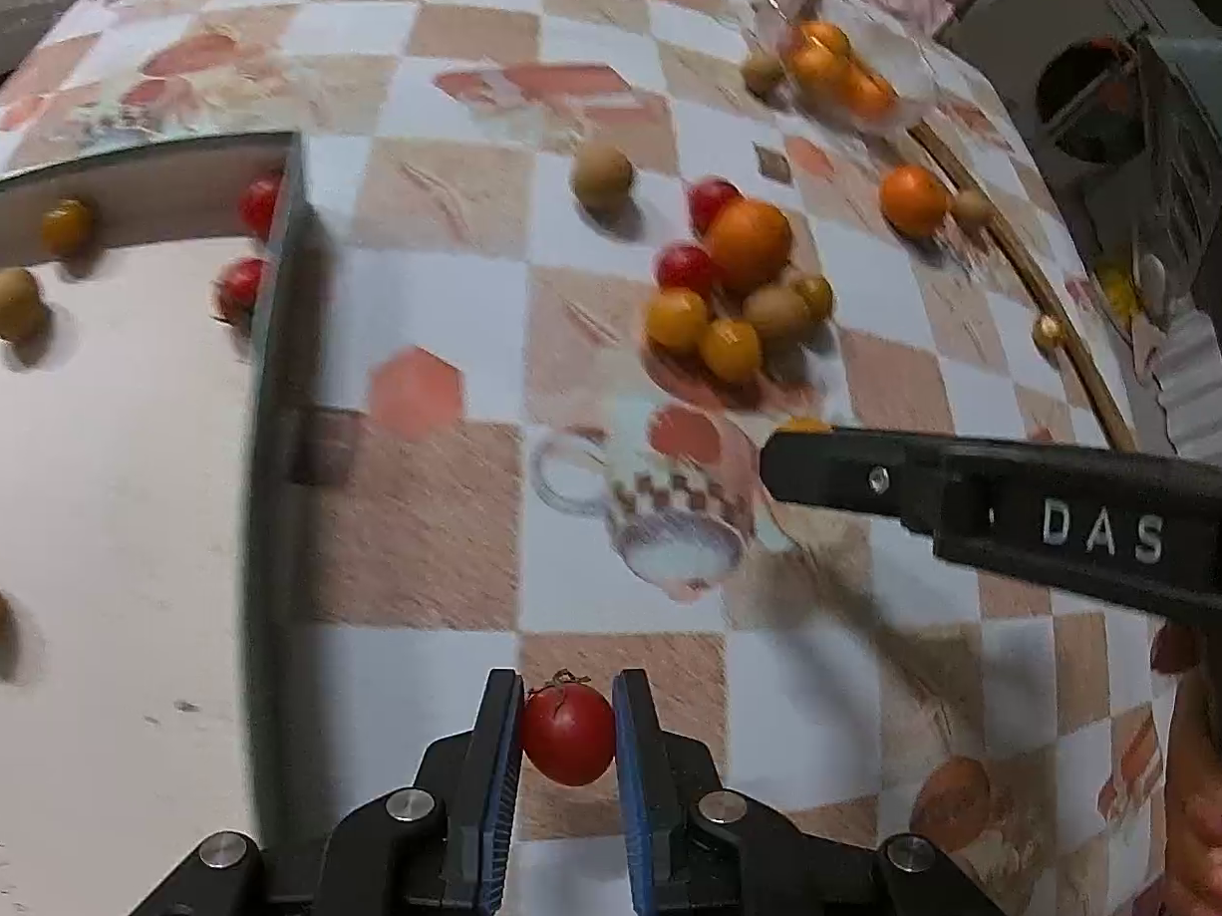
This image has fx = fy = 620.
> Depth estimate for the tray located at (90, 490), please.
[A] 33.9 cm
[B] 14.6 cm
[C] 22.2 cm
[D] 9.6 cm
B
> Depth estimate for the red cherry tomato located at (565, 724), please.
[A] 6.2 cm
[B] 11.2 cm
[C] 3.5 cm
B
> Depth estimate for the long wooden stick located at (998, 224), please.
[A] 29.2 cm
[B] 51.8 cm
A
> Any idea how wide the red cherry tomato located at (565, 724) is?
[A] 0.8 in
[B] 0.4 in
A
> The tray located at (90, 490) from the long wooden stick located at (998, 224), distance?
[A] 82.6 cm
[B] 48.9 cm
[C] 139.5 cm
B
